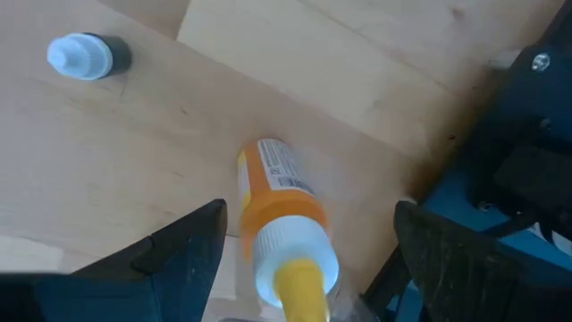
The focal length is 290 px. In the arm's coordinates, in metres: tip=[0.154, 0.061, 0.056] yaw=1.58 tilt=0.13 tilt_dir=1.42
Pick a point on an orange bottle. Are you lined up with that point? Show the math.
Orange bottle: at (281, 219)
Where the gripper would land: (312, 209)
Gap right in the picture ≈ -0.013 m
Gap up in the picture ≈ 0.004 m
Picture right, in the arm's axes = (cos(yaw), sin(yaw)) = (cos(1.58), sin(1.58)) = (-0.009, 1.000)
Picture up, in the arm's axes = (-sin(yaw), cos(yaw)) = (-1.000, -0.009)
Move = gap right · picture right + gap up · picture up = -0.013 · (-0.009, 1.000) + 0.004 · (-1.000, -0.009) = (-0.004, -0.013) m
Target = tip + move = (0.154, 0.061) + (-0.004, -0.013) = (0.150, 0.048) m
Length of the move = √((-0.004)² + (-0.013)²) = 0.014 m
Lined up (within 0.02 m)? 0.014 < 0.02, so yes
